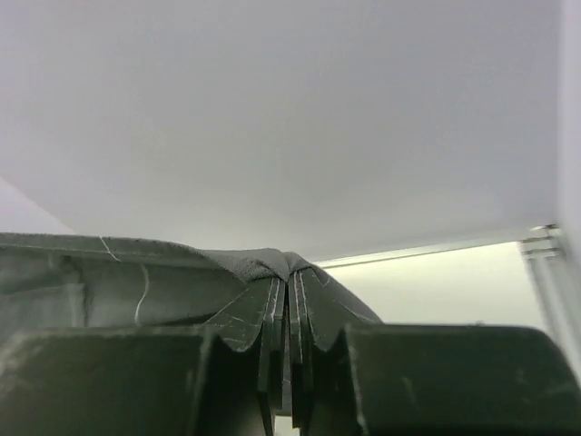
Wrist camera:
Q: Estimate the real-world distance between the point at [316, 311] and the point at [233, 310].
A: I get 20 mm.
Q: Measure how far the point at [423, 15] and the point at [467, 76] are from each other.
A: It's about 118 mm.
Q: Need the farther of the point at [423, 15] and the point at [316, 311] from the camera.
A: It would be the point at [423, 15].
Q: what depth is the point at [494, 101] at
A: 562 mm or so.
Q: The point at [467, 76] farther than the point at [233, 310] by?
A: Depth difference is 453 mm.
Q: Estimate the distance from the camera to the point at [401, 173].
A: 698 mm, roughly.
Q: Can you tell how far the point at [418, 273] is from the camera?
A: The depth is 764 mm.
